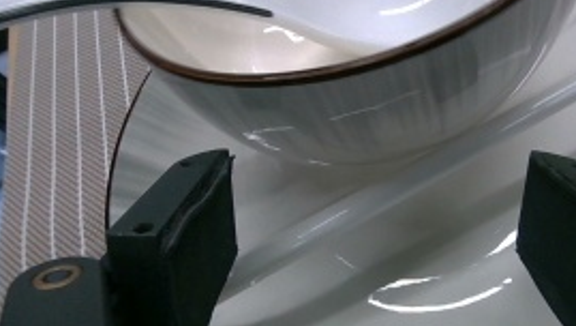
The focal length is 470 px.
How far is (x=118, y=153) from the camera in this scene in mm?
152

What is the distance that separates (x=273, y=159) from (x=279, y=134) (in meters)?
0.06

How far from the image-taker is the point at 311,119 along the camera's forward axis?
8.9cm

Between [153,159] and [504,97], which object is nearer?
[504,97]

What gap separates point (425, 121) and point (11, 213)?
185 mm

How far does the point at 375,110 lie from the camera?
0.282 feet

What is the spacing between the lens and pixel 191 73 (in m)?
0.09

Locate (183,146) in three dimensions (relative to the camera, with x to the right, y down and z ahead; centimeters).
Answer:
(-3.5, -0.5, 16.6)

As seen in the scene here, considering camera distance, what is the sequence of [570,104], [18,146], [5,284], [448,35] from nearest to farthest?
[448,35], [570,104], [5,284], [18,146]

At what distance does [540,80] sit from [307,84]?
0.10 metres

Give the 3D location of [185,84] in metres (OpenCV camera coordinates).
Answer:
(-0.020, -0.015, 0.096)

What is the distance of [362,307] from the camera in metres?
0.12

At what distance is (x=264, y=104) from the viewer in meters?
0.09

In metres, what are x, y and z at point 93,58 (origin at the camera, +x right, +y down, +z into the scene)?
(-0.096, -0.051, 0.247)

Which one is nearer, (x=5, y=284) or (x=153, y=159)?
(x=153, y=159)

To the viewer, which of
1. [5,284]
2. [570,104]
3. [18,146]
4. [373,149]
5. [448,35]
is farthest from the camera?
[18,146]

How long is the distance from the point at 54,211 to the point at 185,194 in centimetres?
14.0

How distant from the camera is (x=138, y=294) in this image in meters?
0.07

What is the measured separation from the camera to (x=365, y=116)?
0.09m

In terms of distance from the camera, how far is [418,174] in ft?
0.35

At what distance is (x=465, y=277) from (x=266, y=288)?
57 mm

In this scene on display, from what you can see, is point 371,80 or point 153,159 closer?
point 371,80

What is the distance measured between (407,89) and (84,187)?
0.16 metres
